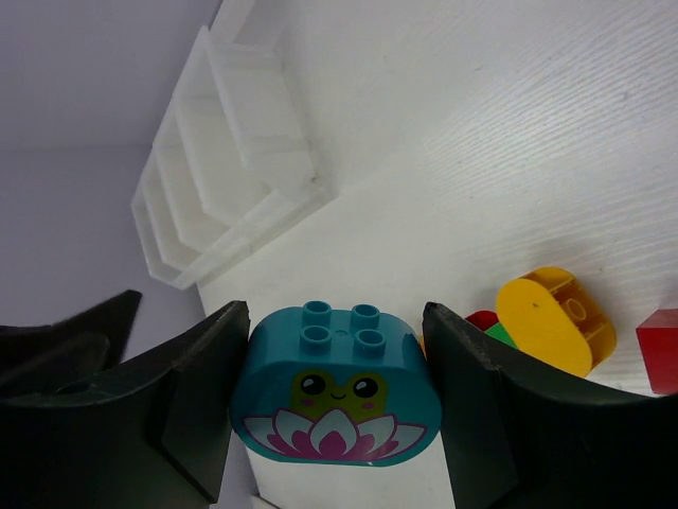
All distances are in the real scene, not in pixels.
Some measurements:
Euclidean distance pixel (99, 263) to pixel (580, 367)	0.787m
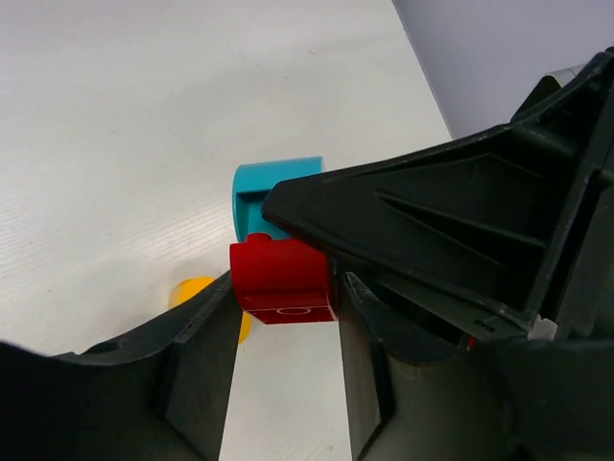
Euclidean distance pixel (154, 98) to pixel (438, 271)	0.294m
